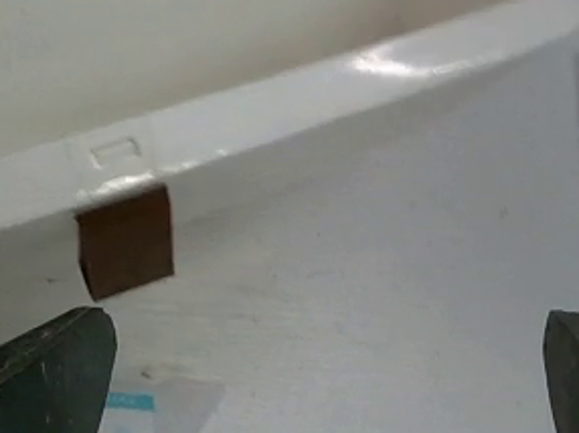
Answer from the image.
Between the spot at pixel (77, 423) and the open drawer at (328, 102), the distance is 8.5 cm.
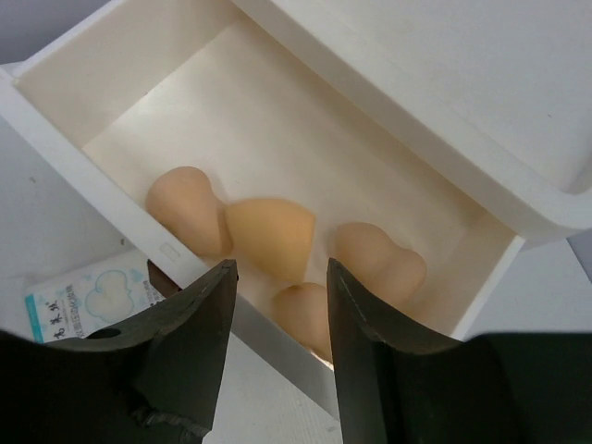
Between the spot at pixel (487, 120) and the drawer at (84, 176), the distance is 18.9 cm.
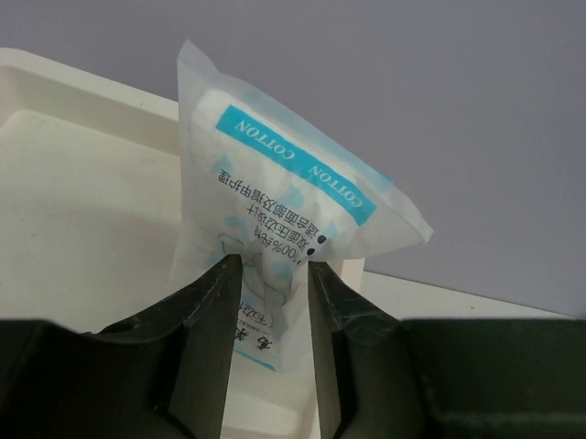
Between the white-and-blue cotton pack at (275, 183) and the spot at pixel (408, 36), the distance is 18.4 cm.
